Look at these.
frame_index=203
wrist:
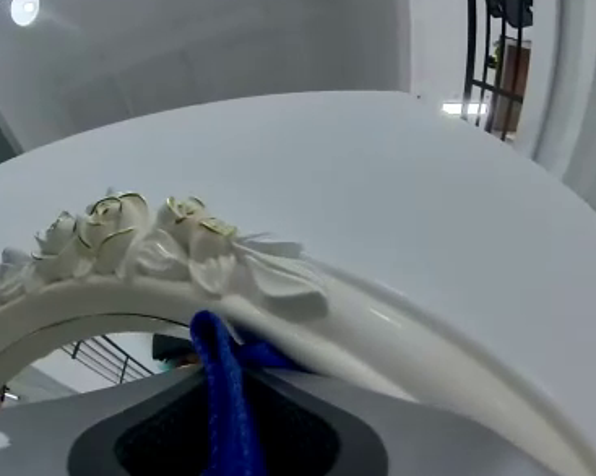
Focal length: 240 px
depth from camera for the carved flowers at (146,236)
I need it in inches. The carved flowers at (146,236) appear at a camera distance of 4.9 inches.
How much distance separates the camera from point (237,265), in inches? In this image, the depth of point (237,265) is roughly 4.5 inches.
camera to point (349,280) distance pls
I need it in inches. The estimated depth of point (349,280) from the camera is 4.3 inches.
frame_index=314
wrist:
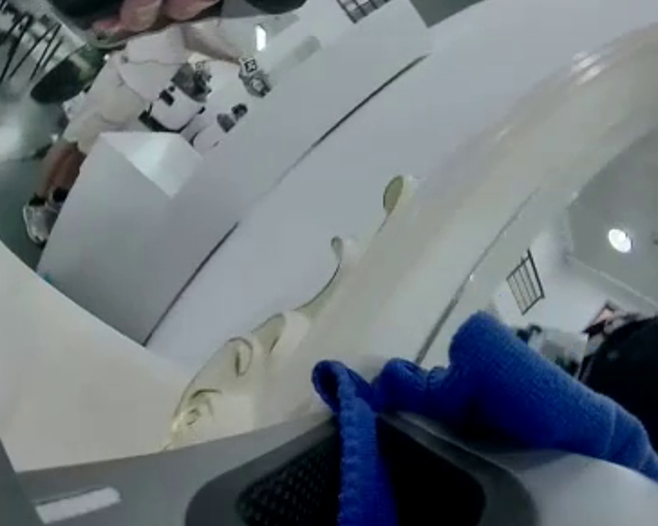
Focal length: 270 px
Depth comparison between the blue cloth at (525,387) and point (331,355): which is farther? Between the blue cloth at (525,387) and point (331,355), the more distant from the lens is point (331,355).
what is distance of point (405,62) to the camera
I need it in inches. The depth at point (405,62) is 36.2 inches.
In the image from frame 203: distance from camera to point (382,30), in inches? From where the picture was taken, point (382,30) is about 105.6 inches away.
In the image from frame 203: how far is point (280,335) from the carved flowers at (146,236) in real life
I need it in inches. A string stretched from the carved flowers at (146,236) to point (280,335) would measure 3.7 inches.
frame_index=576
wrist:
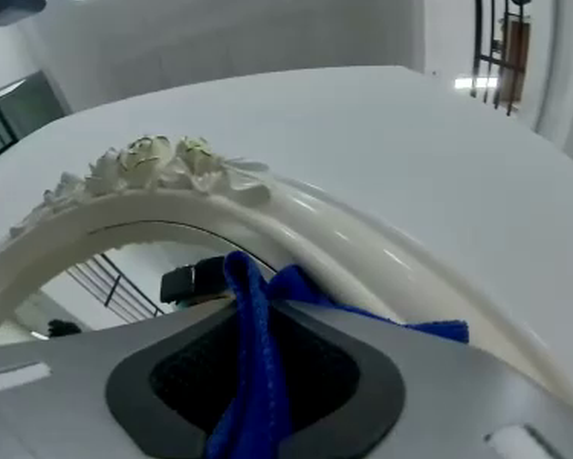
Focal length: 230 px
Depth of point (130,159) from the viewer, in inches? In this image, the depth of point (130,159) is roughly 7.2 inches.
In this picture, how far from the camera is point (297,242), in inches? The depth of point (297,242) is 4.6 inches.
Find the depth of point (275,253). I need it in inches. The depth at point (275,253) is 5.1 inches.
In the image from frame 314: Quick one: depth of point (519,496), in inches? The estimated depth of point (519,496) from the camera is 1.6 inches.
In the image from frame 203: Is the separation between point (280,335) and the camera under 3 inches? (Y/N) N
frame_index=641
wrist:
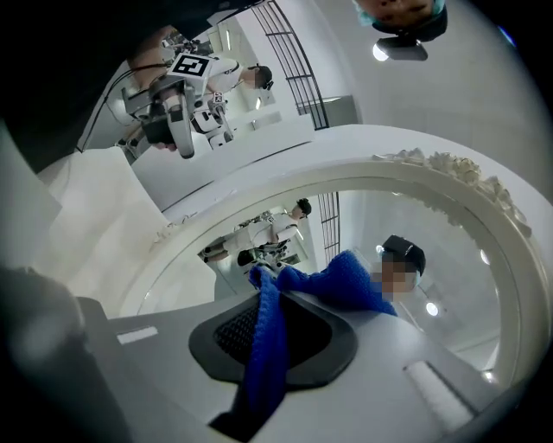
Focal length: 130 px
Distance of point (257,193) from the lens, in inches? In camera coordinates, point (257,193) has a depth of 12.2 inches.
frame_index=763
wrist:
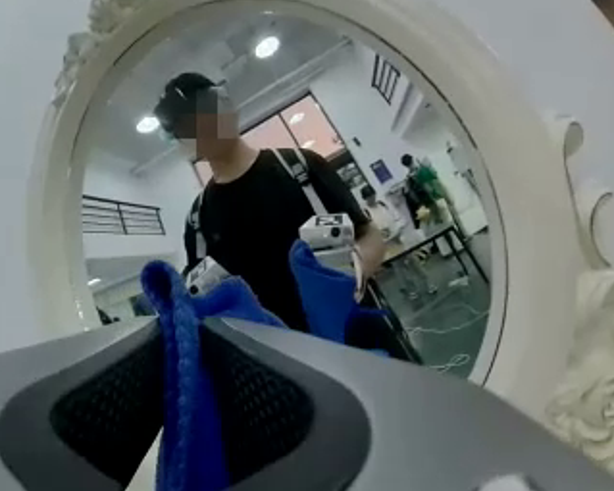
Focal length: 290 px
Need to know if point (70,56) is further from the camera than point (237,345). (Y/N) Y
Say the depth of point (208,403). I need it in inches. Looking through the camera, point (208,403) is about 3.8 inches away.
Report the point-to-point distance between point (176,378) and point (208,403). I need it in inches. The straight-line distance between point (176,378) and point (208,403) is 0.6 inches.
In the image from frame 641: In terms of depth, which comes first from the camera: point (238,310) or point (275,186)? Looking at point (238,310) and point (275,186), the camera sits closer to point (238,310).
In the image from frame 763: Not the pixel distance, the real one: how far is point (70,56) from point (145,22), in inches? As the crow flies, point (70,56) to point (145,22) is 4.5 inches.
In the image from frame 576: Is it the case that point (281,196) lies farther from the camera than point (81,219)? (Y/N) N
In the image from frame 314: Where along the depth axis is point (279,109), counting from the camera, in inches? Seen from the camera, point (279,109) lies at a depth of 37.0 inches.
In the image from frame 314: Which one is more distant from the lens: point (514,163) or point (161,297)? Of the two, point (514,163) and point (161,297), the farther is point (161,297).
